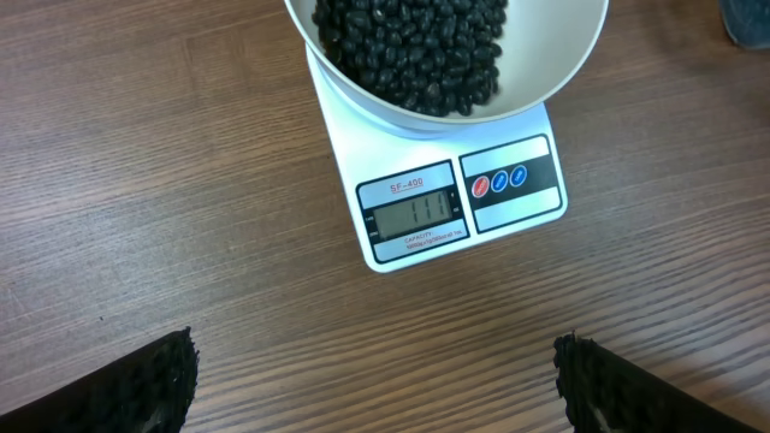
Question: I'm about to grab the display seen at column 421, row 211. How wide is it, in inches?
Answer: 0.8 in

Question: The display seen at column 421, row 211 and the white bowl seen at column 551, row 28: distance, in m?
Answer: 0.134 m

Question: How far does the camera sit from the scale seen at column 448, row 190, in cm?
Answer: 26.5 cm

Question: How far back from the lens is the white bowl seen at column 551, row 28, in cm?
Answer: 22.7 cm

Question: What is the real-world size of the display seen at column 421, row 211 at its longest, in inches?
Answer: 2.0 in

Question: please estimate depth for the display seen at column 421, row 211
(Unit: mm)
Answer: 263 mm

